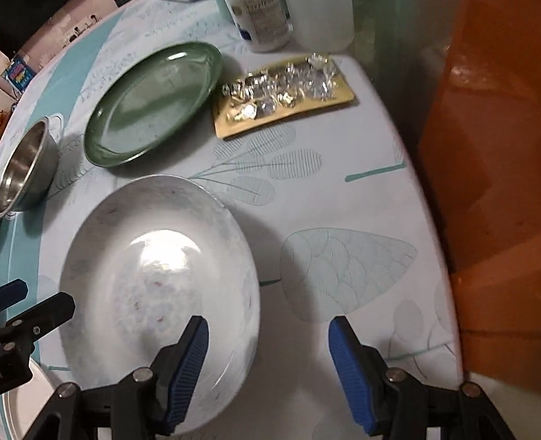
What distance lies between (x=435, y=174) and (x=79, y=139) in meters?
0.40

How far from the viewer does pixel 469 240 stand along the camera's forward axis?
13.6 centimetres

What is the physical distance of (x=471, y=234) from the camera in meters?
0.13

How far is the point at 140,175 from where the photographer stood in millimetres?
228

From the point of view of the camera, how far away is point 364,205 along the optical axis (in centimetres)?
17.1

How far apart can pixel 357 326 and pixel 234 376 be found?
3.05 inches

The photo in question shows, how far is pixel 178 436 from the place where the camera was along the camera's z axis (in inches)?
5.61

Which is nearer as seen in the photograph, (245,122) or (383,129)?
(383,129)

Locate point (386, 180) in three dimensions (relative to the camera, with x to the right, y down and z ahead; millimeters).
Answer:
(79, -28, 173)

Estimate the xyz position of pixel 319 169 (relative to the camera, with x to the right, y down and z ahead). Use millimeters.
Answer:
(34, -36, 187)

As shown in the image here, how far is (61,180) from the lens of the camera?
27.2 centimetres

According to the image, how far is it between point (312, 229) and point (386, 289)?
0.06 meters

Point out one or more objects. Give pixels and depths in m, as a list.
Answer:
- leaf-printed worktop (347, 256): 0.162 m

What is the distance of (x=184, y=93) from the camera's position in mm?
248

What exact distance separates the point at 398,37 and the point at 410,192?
0.18 meters

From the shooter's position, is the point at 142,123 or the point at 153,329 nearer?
the point at 153,329

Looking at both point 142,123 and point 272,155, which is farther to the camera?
point 142,123

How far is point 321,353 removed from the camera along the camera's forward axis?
0.478 feet
